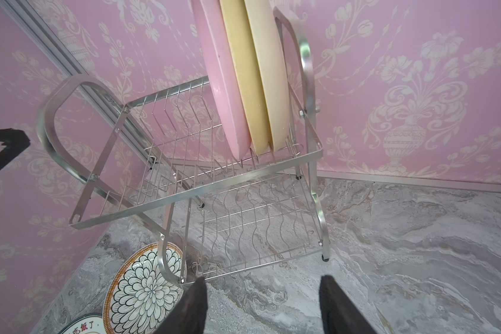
Is the end effector's horizontal position to the left of the yellow plate at (236, 21)? Return a boolean.

false

Determine whether the pink plate at (208, 16) lies to the left or right of the gripper fingers in image coordinates.

left

